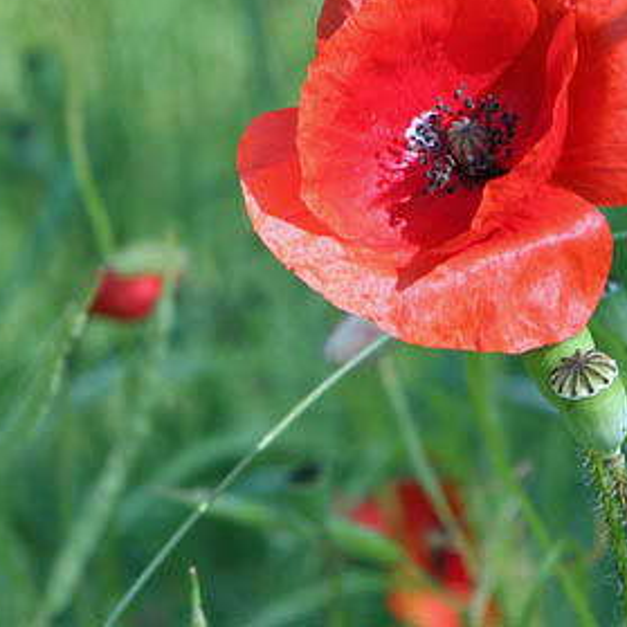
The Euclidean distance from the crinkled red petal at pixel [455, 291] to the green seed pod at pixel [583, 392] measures 2.5 cm.
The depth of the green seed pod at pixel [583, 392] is 30.6 cm.
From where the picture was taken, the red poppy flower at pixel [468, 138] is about 36.1 cm away.
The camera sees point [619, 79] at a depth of 33.6 cm.
